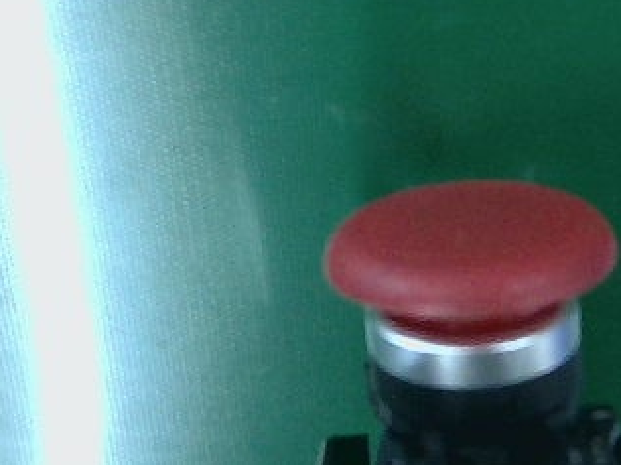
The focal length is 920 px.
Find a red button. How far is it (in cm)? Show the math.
Position in the image: (458, 259)
Opposite edges: (326, 260), (616, 260)
Apparent size = 616 - 326 = 290 px
Physical size ≈ 4.2 cm
Depth = focal length · physical size / apparent size = 920 · 4.2 / 290 = 13.3 cm
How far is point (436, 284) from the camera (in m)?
0.124
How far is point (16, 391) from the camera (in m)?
0.171
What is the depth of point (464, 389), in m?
0.127
